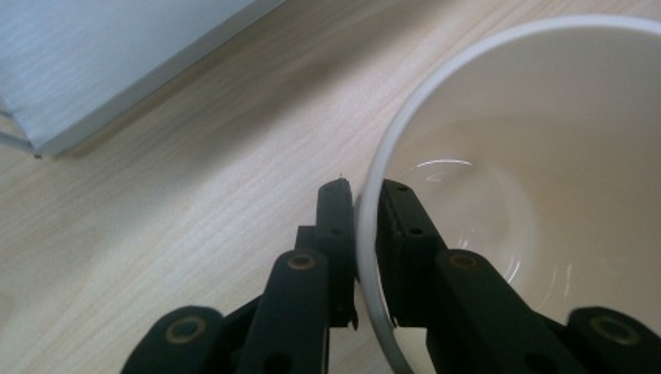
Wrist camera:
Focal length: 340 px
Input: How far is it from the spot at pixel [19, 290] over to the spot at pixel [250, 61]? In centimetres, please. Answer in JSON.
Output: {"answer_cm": 13.9}
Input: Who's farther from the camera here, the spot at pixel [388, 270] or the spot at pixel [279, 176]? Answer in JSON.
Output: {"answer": "spot at pixel [279, 176]"}
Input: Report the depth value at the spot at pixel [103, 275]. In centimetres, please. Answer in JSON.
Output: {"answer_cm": 14.2}
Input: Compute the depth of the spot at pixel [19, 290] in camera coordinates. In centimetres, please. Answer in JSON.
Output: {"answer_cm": 14.1}
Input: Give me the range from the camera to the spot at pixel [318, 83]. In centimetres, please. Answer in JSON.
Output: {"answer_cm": 15.6}
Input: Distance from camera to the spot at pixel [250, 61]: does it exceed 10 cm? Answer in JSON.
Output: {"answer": true}
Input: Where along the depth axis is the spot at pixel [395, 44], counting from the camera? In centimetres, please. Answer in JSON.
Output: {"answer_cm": 16.0}
